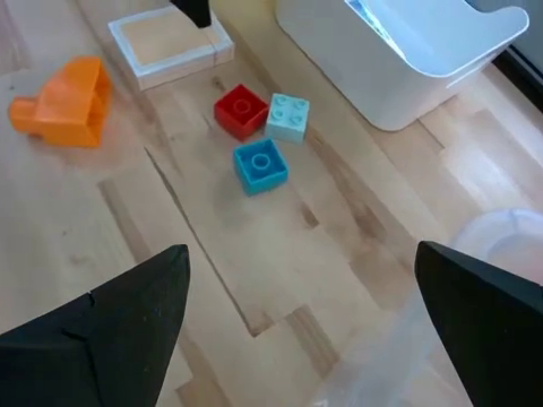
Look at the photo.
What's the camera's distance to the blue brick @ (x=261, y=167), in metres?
About 0.272 m

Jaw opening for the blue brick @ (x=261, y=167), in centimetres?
About 3.7 cm

